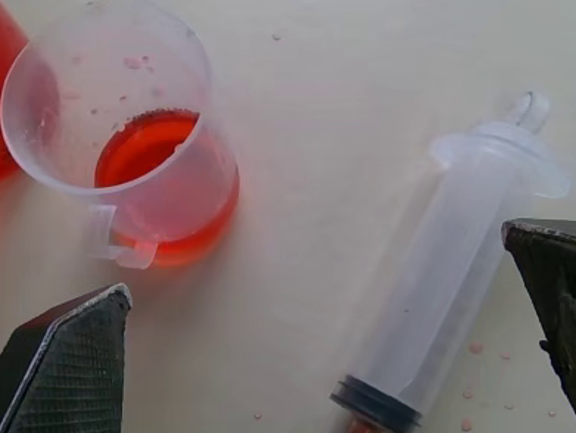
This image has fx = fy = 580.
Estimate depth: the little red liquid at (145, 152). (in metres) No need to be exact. Maybe 0.25 m.
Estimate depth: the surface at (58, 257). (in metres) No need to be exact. Maybe 0.26 m.
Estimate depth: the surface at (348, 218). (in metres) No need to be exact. Maybe 0.26 m.
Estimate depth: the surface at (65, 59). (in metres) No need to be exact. Maybe 0.22 m.
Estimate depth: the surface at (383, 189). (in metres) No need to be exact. Maybe 0.26 m.
